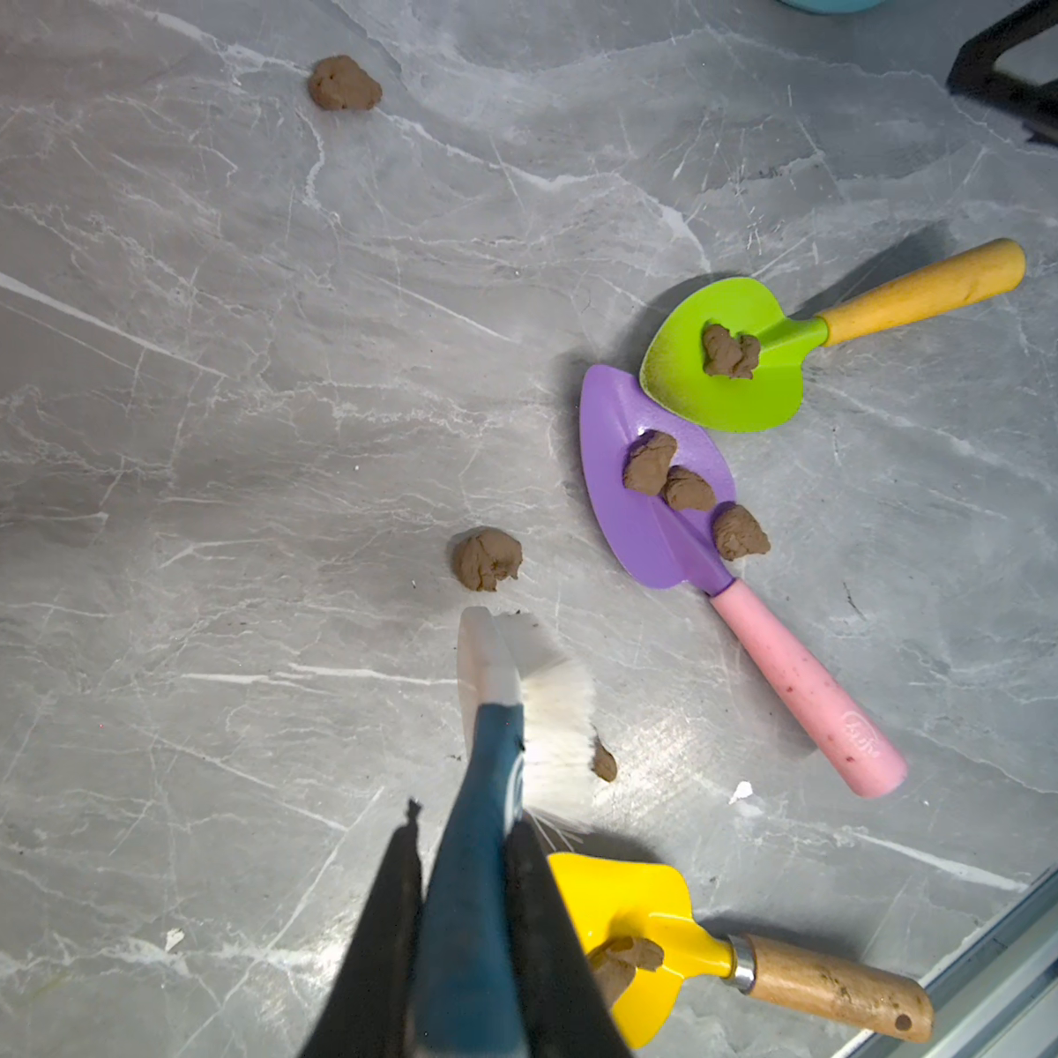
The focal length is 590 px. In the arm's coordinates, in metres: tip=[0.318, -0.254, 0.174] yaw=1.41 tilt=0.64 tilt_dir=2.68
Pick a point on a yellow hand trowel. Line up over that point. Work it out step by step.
Yellow hand trowel: pixel (623, 897)
Spot straight below the gripper: (468, 855)
Offset right in the picture ≈ 0.103 m
Offset up in the picture ≈ -0.079 m
Picture right, in the arm's axes = (cos(yaw), sin(yaw)) = (cos(1.41), sin(1.41)) = (0.160, 0.987)
Picture up, in the arm's axes = (-sin(yaw), cos(yaw)) = (-0.987, 0.160)
Move = offset right · picture right + offset up · picture up = 0.103 · (0.160, 0.987) + (-0.079) · (-0.987, 0.160) = (0.094, 0.089) m
New position = tip + move = (0.318, -0.254) + (0.094, 0.089) = (0.412, -0.165) m
Length of the move = √(0.094² + 0.089²) = 0.129 m
Lined up before moving (within 0.02 m)? 0.129 ≥ 0.02, so no
